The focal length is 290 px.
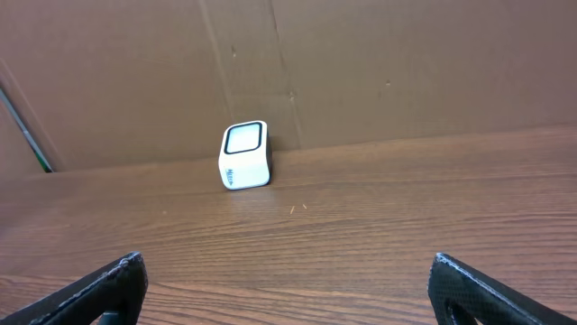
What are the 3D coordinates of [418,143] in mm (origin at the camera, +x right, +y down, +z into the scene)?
(258, -33, 565)

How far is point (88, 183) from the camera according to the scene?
0.750m

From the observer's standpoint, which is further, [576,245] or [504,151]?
[504,151]

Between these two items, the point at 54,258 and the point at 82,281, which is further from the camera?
the point at 54,258

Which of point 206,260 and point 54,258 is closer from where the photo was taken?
point 206,260

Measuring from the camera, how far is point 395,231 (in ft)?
1.199

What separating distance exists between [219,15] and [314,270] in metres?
0.507

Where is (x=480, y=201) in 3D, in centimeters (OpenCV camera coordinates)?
(25.5, 5.3, 38.1)

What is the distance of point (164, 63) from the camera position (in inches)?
25.79

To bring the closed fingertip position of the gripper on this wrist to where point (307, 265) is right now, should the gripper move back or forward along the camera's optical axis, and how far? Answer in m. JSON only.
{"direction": "forward", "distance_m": 0.249}

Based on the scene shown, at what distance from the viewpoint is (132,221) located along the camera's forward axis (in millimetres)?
523

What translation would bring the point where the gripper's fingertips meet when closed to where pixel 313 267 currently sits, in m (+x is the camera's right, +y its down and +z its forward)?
(0.032, 0.089, 0.245)

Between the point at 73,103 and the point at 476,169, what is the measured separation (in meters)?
0.943

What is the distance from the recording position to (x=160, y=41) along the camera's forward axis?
24.91 inches

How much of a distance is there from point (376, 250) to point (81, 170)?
3.004ft

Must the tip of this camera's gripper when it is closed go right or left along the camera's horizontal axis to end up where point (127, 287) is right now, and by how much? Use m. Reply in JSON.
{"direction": "left", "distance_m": 0.046}

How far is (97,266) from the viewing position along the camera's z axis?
0.426m

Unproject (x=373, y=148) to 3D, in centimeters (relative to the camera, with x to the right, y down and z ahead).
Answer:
(17.6, -2.5, 58.6)

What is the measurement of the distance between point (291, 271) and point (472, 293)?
0.288 metres

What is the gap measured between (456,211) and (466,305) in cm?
34.5

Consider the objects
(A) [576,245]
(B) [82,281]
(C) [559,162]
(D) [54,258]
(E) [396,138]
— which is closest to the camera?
(B) [82,281]

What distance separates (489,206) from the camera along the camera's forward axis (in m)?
0.370

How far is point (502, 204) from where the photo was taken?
36.8 centimetres

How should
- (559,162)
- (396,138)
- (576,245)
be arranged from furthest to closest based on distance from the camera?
(396,138) → (559,162) → (576,245)

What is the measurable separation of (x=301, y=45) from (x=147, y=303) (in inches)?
19.37

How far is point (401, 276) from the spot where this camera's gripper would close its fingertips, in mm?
256

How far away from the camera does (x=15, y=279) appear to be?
441 millimetres
